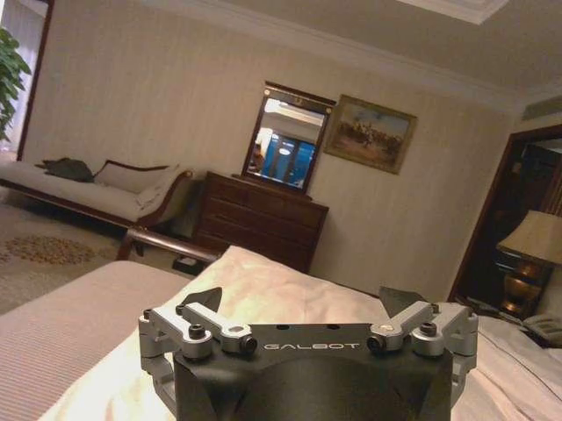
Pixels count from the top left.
i need the depth for the spot at pixel x=436, y=214
~351 cm
Report the depth value at the spot at pixel x=487, y=267.
~320 cm
Give an estimate of the distance between the spot at pixel x=59, y=289 and the spot at pixel x=251, y=78.
~277 cm
Identify the one closer to the camera: the spot at pixel x=338, y=249 or the spot at pixel x=59, y=289.
the spot at pixel x=59, y=289
So how far away from us is the spot at pixel x=85, y=81 in this picture?
~346 cm
